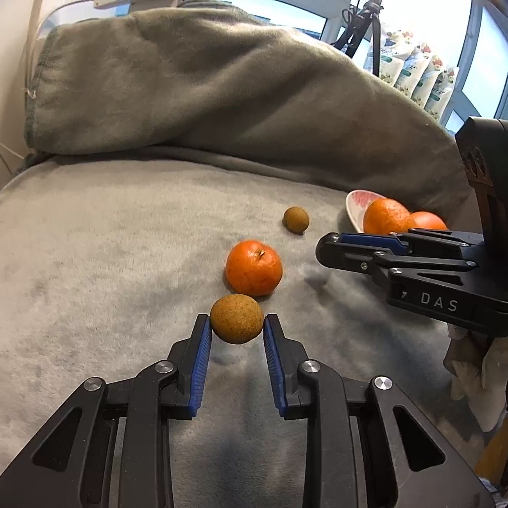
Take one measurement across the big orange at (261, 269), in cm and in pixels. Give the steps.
True span ~ 3.9 cm
Edge pixels: (226, 261), (282, 275)
Span in the image = sqrt((282 - 226)**2 + (275 - 261)**2) = 58 px
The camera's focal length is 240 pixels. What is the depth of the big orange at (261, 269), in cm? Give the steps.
Distance = focal length * true span / span in the image = 240 * 3.9 / 58 = 16.1 cm
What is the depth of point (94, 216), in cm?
18.5
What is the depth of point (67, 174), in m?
0.216
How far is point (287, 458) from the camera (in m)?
0.097
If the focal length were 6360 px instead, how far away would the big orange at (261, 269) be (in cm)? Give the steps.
Distance = focal length * true span / span in the image = 6360 * 3.9 / 58 = 427.7 cm
